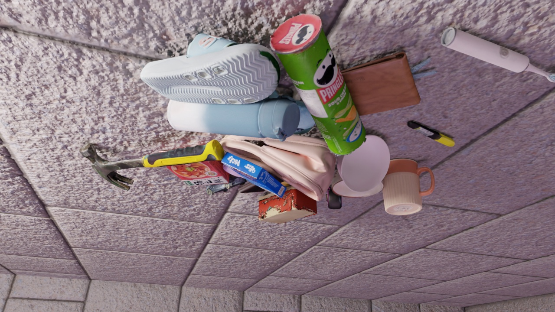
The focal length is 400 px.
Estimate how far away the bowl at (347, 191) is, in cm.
89.6
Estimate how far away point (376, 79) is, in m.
0.612
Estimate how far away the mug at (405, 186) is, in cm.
88.3
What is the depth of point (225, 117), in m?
0.596
